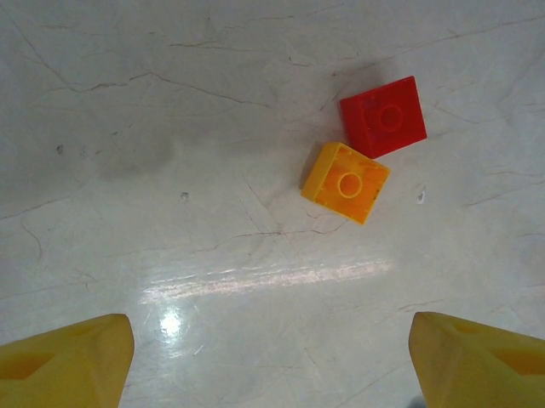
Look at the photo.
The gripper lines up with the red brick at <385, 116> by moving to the right.
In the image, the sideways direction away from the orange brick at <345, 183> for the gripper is left.
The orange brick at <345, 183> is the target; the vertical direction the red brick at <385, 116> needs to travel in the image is down.
